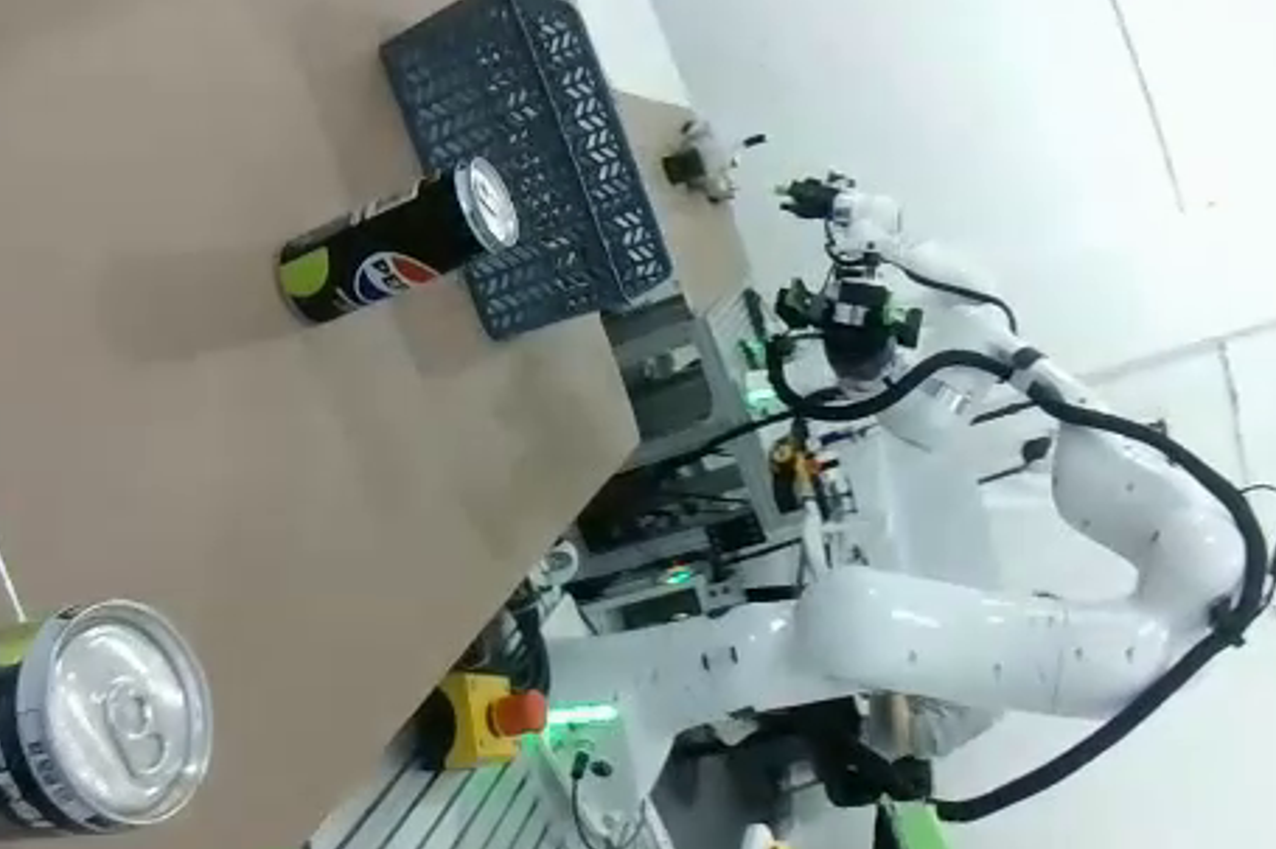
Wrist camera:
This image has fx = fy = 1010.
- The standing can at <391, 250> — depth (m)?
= 0.560
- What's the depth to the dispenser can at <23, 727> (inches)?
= 8.0
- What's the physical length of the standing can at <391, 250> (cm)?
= 15.0
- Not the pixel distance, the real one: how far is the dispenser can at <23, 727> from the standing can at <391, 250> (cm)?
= 41.9
